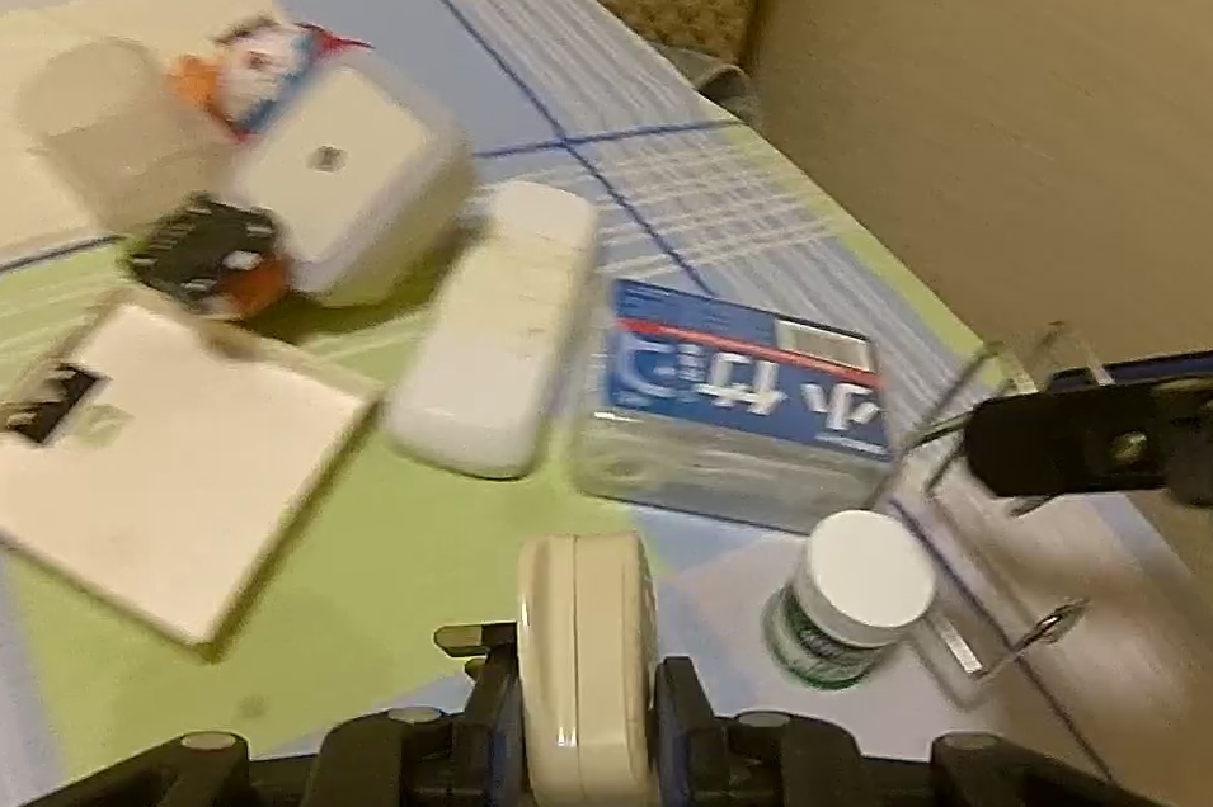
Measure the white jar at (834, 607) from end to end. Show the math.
Physical size ≈ 4.3 cm
Edges: (782, 664), (907, 530)
Size in pixels = sqrt((907 - 782)^2 + (664 - 530)^2) = 183 px
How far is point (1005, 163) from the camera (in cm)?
76.7
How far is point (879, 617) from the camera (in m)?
0.196
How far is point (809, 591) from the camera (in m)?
0.200
